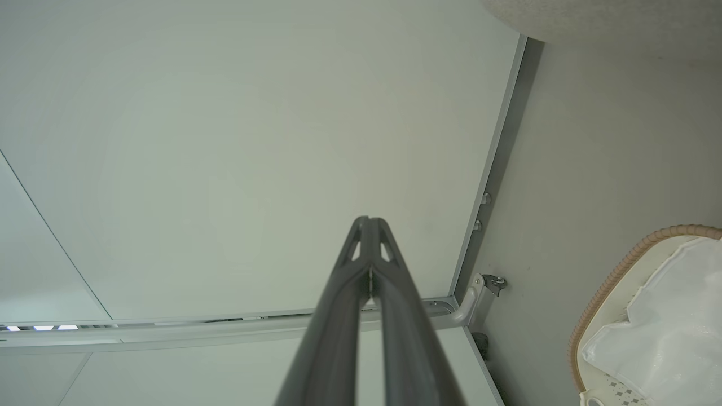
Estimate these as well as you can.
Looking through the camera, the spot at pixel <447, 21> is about 531 mm away.
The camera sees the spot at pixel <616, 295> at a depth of 326 mm.
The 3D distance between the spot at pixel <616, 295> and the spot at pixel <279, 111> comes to 631 mm.
